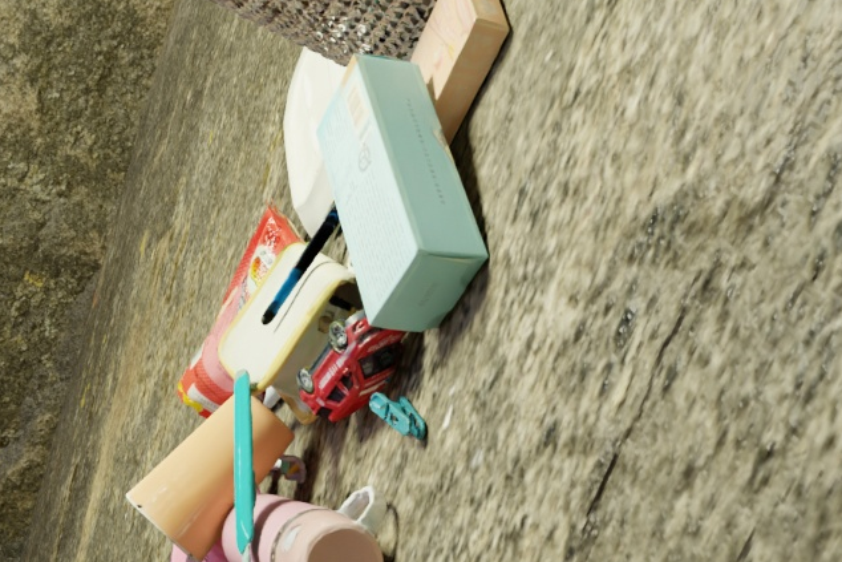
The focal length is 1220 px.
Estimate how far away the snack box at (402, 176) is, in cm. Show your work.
Edge pixels: (353, 61), (440, 321)
Physical span ~ 17.5 cm
Apparent span = sqrt((440 - 353)**2 + (321 - 61)**2) = 274 px
Depth = focal length * physical span / apparent span = 1220 * 17.5 / 274 = 77.9 cm
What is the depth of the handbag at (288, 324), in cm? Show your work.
Edge pixels: (325, 255), (255, 394)
Physical span ~ 12.2 cm
Apparent span = sqrt((325 - 255)**2 + (394 - 255)**2) = 156 px
Depth = focal length * physical span / apparent span = 1220 * 12.2 / 156 = 95.4 cm
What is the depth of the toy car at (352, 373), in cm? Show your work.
Edge pixels: (387, 329), (329, 422)
Physical span ~ 7.4 cm
Apparent span = sqrt((387 - 329)**2 + (422 - 329)**2) = 110 px
Depth = focal length * physical span / apparent span = 1220 * 7.4 / 110 = 82.1 cm
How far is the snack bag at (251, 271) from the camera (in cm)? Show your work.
Edge pixels: (287, 218), (193, 409)
Physical span ~ 19.8 cm
Apparent span = sqrt((287 - 193)**2 + (409 - 218)**2) = 213 px
Depth = focal length * physical span / apparent span = 1220 * 19.8 / 213 = 113.4 cm
